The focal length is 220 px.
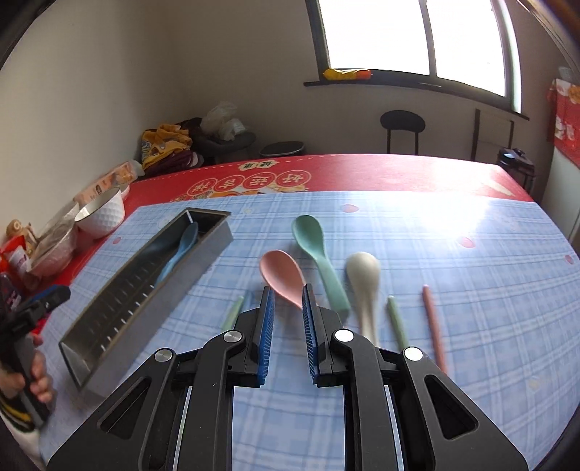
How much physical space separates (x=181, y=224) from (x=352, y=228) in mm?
248

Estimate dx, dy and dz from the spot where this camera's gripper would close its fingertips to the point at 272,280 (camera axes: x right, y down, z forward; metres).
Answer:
(-0.014, 0.003, 0.093)

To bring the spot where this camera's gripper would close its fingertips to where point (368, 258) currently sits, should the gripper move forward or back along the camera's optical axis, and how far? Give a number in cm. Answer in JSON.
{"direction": "forward", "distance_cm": 8.9}

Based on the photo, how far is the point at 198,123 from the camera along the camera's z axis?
1029mm

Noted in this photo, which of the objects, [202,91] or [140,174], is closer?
[140,174]

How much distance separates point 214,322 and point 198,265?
0.250ft

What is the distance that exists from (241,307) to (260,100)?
120.0cm

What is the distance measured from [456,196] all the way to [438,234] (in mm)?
142

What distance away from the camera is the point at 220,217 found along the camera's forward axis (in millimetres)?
292

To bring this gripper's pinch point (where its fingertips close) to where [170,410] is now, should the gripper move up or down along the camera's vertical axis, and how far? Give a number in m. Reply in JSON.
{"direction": "down", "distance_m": 0.018}

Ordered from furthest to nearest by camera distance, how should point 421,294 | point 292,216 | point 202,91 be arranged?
point 202,91 > point 292,216 > point 421,294

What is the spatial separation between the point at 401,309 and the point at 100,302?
338mm

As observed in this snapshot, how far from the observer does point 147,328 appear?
0.188 metres

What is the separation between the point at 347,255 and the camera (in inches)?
9.89

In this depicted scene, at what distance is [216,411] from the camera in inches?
1.79

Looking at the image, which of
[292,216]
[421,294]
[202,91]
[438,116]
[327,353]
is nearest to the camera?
[327,353]

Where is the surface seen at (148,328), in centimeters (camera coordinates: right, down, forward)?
(-14.2, 9.1, 18.7)

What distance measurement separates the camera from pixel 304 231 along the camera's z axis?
0.275 meters

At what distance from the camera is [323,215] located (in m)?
0.320

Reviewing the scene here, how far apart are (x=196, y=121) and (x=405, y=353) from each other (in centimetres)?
131.2

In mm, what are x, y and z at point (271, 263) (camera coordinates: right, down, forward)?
(-15, 24, 235)

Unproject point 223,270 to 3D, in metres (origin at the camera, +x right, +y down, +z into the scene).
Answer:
(-0.075, 0.036, 0.264)

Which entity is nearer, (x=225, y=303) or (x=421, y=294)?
(x=421, y=294)

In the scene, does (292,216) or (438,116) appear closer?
(292,216)

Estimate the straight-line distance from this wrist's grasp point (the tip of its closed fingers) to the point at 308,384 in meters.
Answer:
0.078

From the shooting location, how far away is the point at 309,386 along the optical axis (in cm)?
14.6

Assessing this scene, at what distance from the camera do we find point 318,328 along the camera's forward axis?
0.267 feet
